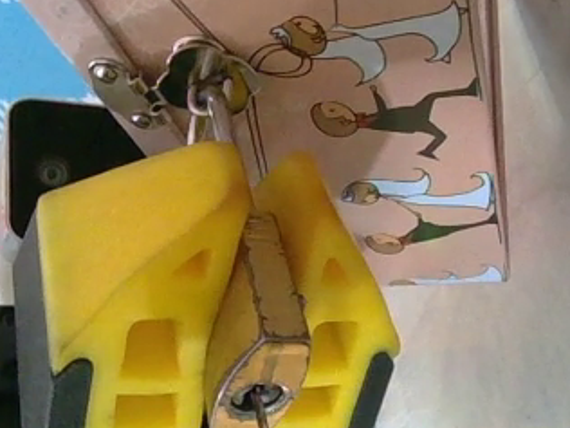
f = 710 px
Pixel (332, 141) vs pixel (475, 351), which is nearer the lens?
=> pixel (332, 141)
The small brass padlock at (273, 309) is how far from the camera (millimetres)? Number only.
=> 101
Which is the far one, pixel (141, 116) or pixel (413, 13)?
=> pixel (141, 116)
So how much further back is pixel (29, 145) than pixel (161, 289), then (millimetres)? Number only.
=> 85
